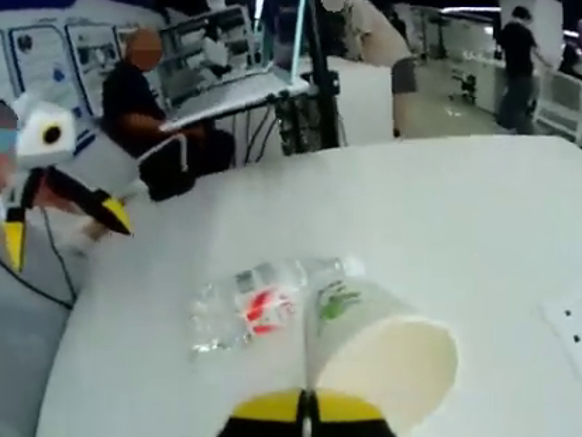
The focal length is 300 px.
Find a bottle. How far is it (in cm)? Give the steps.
Pixel: (248, 305)
Opposite edges: (260, 265), (283, 326)
Span in pixels = sqrt((283 - 260)^2 + (326 - 265)^2) = 65 px
Physical span ≈ 5.6 cm
Distance = focal length * physical span / span in pixels = 300 * 5.6 / 65 = 25.8 cm
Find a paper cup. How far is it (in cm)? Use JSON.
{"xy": [372, 350], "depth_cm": 10.4}
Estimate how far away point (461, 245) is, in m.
0.32
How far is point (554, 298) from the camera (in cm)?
23.8
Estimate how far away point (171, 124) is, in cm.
43.2
